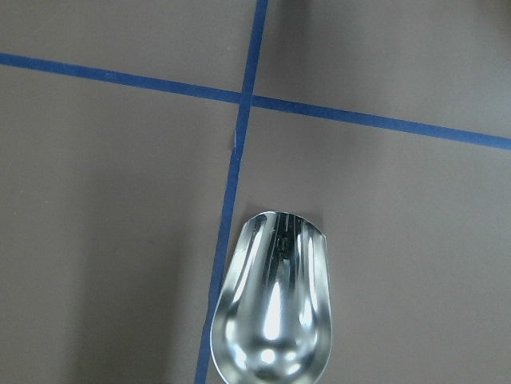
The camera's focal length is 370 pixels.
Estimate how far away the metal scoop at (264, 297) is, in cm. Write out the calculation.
True span ~ 9.3 cm
Opposite edges: (219, 297), (330, 297)
Span in pixels = 330 - 219 = 111 px
Distance = focal length * true span / span in pixels = 370 * 9.3 / 111 = 31.0 cm
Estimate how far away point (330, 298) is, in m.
0.33
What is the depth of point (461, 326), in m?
0.34
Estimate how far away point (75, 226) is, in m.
0.32
